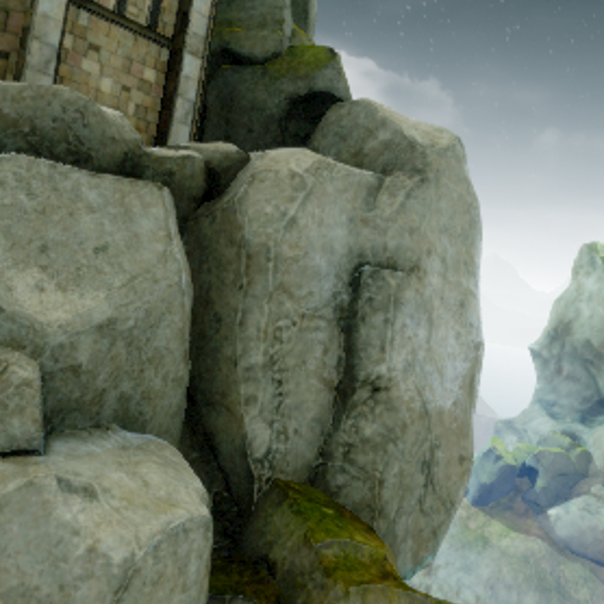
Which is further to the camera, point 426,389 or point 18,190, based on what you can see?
point 426,389

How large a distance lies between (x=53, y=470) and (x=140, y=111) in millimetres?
10056

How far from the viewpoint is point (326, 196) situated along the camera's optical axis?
1411 centimetres

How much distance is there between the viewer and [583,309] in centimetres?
6033

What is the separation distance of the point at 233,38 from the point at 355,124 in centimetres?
507

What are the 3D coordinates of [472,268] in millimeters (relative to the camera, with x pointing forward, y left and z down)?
(18109, -4268, -955)

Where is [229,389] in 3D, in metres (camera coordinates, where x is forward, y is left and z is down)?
(13.51, 1.46, 1.63)

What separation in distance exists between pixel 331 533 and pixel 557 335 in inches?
2114

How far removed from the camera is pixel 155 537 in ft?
29.3

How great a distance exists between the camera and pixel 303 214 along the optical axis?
13510 mm

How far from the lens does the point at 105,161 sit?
1256cm

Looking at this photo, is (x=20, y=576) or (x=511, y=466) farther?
(x=511, y=466)

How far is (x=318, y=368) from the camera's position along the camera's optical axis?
1450 cm

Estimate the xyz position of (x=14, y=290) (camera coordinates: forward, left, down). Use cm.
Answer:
(1030, 442, -22)

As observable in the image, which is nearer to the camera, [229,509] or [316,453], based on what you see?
[229,509]

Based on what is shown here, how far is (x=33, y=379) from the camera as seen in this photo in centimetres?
973

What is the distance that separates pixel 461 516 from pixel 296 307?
42.0m

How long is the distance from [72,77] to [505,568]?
4361cm

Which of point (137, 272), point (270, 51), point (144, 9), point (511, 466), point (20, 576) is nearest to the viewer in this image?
point (20, 576)

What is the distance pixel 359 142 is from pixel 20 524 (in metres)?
12.2

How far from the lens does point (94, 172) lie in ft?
39.2

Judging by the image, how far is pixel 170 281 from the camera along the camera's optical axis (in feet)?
38.9

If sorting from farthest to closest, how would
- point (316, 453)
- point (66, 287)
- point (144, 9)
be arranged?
point (144, 9) → point (316, 453) → point (66, 287)
